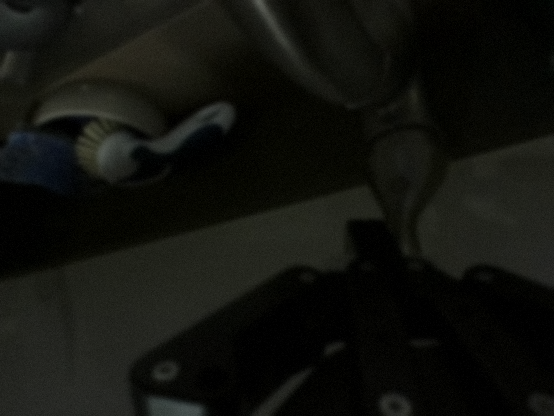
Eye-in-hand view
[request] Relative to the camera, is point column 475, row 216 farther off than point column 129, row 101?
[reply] No
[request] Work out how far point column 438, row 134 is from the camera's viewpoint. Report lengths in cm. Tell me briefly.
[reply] About 24.0 centimeters from the camera.
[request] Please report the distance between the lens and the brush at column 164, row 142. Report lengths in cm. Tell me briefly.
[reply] About 39.1 centimeters from the camera.
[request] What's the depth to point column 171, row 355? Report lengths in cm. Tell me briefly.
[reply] Maybe 9.1 centimeters.
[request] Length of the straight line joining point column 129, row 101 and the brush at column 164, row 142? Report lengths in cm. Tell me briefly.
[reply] Close to 4.9 centimeters.
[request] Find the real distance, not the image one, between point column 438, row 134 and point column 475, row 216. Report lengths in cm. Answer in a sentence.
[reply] They're about 10.7 centimeters apart.
